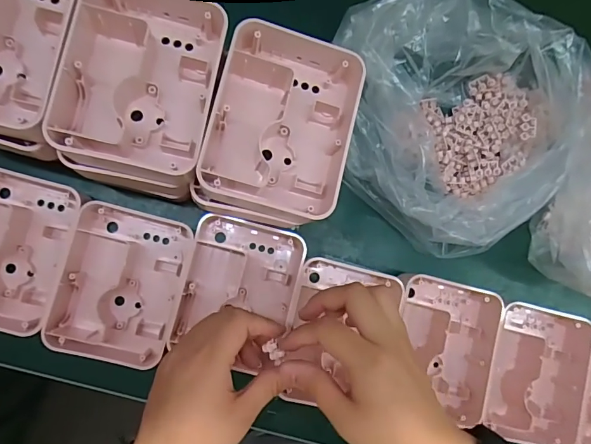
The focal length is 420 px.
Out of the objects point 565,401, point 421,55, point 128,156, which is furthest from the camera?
point 565,401

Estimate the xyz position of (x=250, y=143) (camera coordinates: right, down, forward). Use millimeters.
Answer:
(-34, -60, 325)

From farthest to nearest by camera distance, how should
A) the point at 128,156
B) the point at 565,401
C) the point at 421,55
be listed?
the point at 565,401
the point at 421,55
the point at 128,156

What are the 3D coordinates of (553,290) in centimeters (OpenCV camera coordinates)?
(27.3, 7.3, 44.8)

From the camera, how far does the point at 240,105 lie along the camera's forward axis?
325 mm

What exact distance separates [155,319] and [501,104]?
1.301 feet

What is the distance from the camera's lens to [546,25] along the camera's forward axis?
371 millimetres

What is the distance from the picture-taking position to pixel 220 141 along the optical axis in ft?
1.043

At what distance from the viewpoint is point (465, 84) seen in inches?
17.04

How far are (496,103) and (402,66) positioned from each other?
0.390 feet

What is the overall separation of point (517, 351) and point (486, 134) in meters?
0.224

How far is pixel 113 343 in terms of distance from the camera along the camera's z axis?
377 mm

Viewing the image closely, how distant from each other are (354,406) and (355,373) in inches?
0.80

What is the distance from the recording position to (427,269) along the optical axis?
0.429m

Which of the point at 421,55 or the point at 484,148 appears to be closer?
the point at 421,55

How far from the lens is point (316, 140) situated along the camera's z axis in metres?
0.335

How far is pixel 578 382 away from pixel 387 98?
0.328 meters

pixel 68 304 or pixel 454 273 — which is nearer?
pixel 68 304

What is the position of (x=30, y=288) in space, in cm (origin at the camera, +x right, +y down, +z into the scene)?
(-23.6, 6.0, 37.7)

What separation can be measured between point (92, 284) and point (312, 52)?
0.281 meters

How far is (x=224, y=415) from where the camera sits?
0.826 feet

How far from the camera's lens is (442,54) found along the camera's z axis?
36.3 centimetres

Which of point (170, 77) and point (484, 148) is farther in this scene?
point (484, 148)
